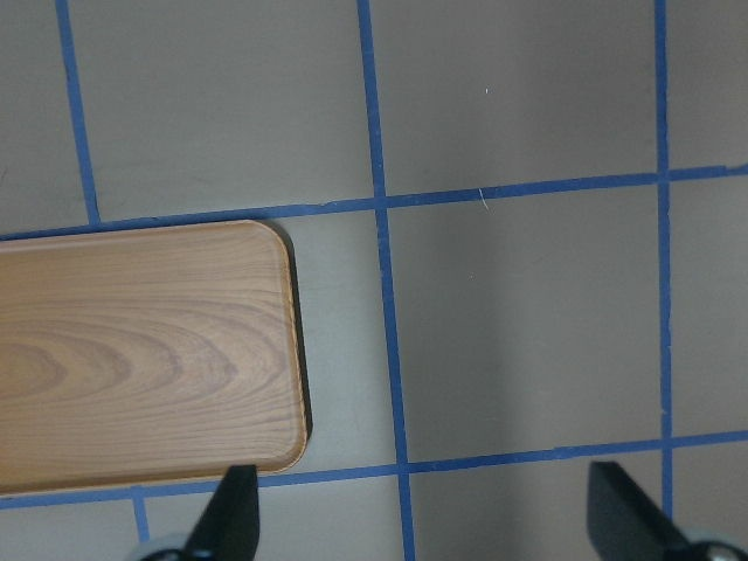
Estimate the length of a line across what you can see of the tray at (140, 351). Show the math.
Actual span ≈ 22.6 cm
Edge pixels: (135, 230), (157, 480)
Span in the image = sqrt((157 - 135)^2 + (480 - 230)^2) = 251 px
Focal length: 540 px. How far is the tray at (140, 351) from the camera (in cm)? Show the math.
Depth = focal length * actual span / span in the image = 540 * 22.6 / 251 = 48.6 cm
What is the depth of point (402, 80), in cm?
44.8
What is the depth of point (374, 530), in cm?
50.1
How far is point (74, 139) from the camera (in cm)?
45.1
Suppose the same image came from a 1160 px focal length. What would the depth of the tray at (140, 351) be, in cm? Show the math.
Depth = focal length * actual span / span in the image = 1160 * 22.6 / 251 = 104.4 cm
